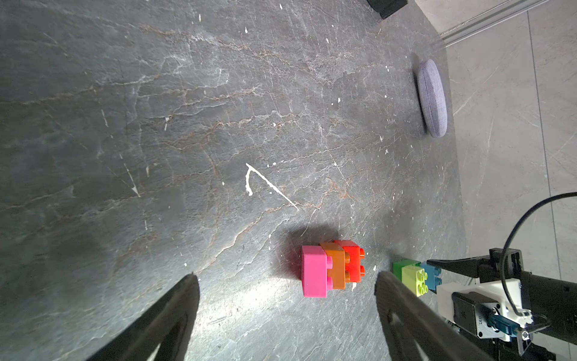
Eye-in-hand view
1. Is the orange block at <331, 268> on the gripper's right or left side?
right
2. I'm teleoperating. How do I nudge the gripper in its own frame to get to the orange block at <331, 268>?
right by 0.038 m, down by 0.063 m, forward by 0.061 m
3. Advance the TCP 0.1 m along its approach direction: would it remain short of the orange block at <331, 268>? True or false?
false
